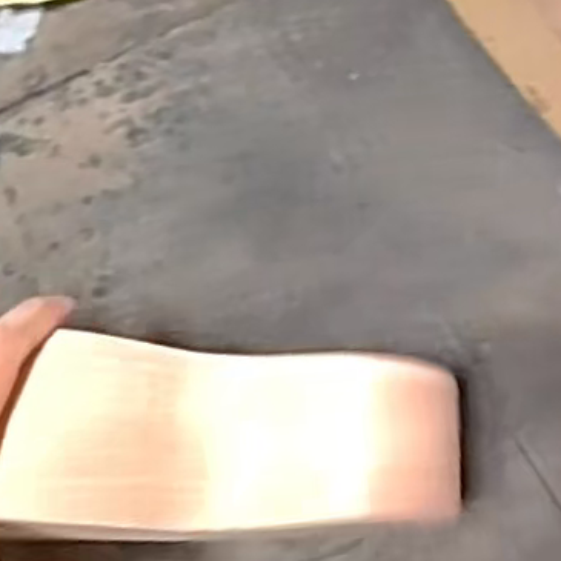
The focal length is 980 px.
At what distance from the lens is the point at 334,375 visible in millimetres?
457

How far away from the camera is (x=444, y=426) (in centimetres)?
47.5

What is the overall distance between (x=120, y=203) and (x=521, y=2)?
357 mm

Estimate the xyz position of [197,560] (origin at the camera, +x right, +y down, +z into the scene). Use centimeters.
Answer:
(-4.9, 16.5, 62.1)

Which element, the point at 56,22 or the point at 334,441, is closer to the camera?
the point at 334,441

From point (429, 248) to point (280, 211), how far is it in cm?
10.9

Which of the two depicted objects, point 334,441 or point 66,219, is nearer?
point 334,441

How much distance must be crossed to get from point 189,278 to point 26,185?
0.446 ft

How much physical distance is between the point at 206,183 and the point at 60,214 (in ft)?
0.34

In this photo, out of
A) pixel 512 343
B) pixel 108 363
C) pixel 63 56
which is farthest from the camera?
pixel 63 56

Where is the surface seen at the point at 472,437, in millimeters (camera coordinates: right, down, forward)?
(123, 98, 641)

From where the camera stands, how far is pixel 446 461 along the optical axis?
0.48m

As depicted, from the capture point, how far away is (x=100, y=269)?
2.232ft

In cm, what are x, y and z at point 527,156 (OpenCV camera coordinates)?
(17.8, -8.9, 69.4)

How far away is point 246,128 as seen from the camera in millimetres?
716

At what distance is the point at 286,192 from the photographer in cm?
70.5

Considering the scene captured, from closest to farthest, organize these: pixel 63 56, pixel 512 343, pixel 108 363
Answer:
pixel 108 363, pixel 512 343, pixel 63 56

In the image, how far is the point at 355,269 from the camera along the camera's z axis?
692 mm

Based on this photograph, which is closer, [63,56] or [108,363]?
[108,363]

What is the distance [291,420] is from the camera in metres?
0.45

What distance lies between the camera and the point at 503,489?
0.63 meters

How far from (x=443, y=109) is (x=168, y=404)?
1.200ft

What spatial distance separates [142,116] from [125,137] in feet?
0.07
